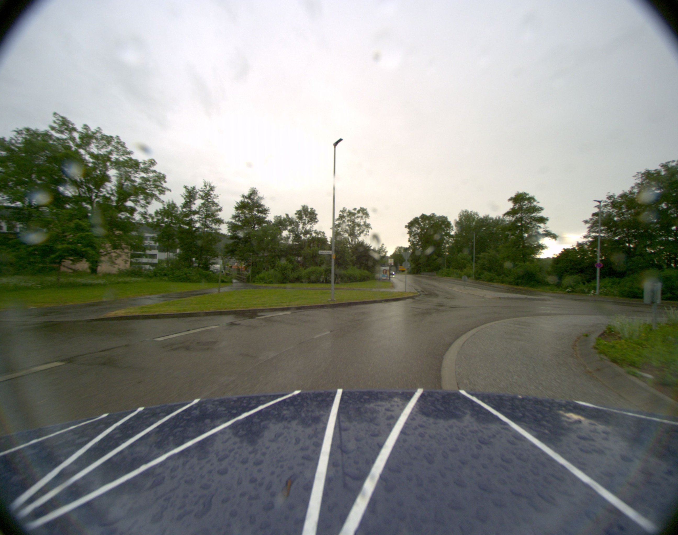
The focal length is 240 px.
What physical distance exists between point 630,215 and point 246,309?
3252 centimetres

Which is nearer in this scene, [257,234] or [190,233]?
[190,233]

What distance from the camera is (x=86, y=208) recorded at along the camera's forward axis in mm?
21965

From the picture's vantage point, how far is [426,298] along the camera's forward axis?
18.5 metres

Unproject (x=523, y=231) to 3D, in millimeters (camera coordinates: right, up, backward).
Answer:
(23096, 4832, -30044)

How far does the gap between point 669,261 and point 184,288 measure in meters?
38.7

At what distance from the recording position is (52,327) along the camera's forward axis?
761 centimetres

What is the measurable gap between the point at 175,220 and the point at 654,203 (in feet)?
164

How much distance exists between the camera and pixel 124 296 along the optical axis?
570 inches

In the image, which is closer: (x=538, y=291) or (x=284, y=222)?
(x=538, y=291)

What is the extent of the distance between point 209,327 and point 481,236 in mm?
64331

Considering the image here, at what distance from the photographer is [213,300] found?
43.8 ft

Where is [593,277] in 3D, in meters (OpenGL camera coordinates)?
(27.02, -0.78, -25.44)

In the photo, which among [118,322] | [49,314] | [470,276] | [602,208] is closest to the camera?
[118,322]

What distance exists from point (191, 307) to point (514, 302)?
60.9ft

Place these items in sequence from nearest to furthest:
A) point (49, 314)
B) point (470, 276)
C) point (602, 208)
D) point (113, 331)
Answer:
1. point (113, 331)
2. point (49, 314)
3. point (602, 208)
4. point (470, 276)

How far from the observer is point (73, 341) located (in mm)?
5935

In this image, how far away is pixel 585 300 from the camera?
19.4m

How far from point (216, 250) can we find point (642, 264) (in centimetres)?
4322

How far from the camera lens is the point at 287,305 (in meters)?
11.1

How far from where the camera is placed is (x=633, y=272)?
2249 cm

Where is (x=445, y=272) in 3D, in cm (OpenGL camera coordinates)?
(2556, -58, -5802)

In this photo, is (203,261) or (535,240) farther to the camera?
(203,261)
